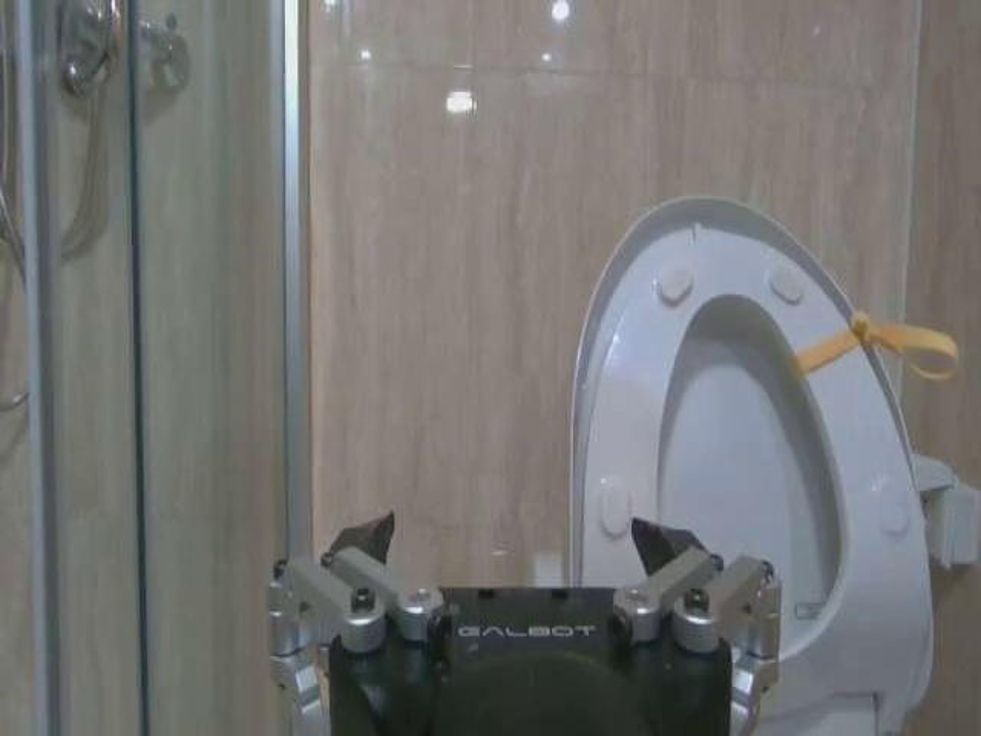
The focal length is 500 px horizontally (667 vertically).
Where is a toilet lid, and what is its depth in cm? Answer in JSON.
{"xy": [702, 436], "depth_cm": 57.9}
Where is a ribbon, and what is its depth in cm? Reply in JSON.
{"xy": [900, 338], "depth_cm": 51.8}
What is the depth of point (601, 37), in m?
0.832
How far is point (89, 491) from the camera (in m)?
0.764
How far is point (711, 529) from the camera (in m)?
0.576
